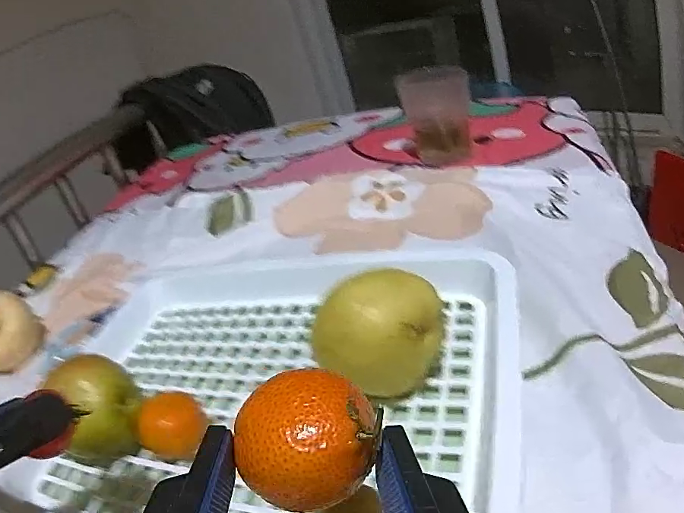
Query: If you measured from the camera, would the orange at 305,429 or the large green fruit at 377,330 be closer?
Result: the orange
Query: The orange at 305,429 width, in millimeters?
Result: approx. 35 millimeters
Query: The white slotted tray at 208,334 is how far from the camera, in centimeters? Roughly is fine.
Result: approx. 36 centimeters
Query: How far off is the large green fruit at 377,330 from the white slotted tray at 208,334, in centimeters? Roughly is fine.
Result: approx. 17 centimeters
